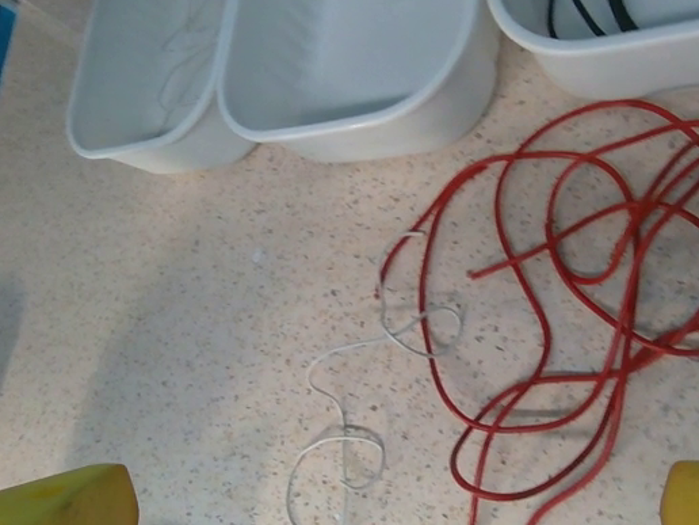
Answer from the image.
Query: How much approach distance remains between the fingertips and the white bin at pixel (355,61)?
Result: Still 313 mm.
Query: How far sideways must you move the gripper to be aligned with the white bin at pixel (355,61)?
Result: Estimate: 25 mm left.
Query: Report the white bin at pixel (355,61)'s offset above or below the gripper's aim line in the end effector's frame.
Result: Shift 55 mm up.
